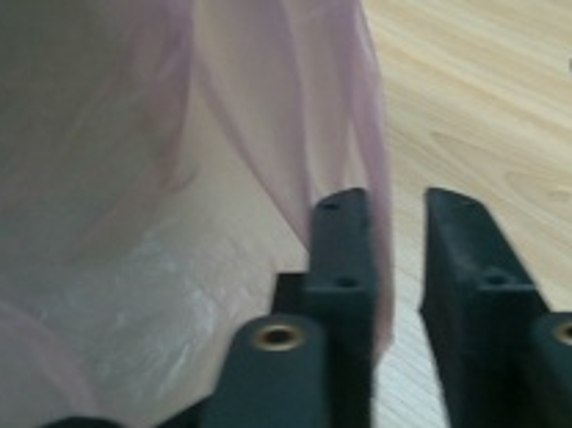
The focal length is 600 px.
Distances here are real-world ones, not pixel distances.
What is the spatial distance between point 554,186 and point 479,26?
0.395ft

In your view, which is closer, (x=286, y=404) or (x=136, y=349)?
(x=286, y=404)

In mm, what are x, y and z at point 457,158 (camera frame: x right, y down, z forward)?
(75, -24, 256)

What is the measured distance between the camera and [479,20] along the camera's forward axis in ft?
1.059

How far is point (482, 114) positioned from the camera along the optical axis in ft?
0.896

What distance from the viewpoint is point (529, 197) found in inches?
9.41

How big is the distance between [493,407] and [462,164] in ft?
0.625

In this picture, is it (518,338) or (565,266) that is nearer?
(518,338)

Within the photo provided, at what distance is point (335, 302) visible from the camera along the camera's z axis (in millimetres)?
76

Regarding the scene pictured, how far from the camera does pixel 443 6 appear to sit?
333mm

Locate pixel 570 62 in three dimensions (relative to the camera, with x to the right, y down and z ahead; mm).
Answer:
(147, -78, 294)

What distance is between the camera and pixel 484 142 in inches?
10.29

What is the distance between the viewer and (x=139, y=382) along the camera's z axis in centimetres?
20.2

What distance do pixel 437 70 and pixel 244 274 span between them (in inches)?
5.97

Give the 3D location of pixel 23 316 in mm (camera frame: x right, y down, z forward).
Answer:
(-89, 35, 217)

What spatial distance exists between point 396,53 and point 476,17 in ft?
0.191

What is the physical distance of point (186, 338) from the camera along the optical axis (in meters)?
0.209

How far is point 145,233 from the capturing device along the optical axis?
0.234 m

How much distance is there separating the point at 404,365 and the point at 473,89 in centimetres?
15.1

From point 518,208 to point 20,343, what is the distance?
19.0 centimetres
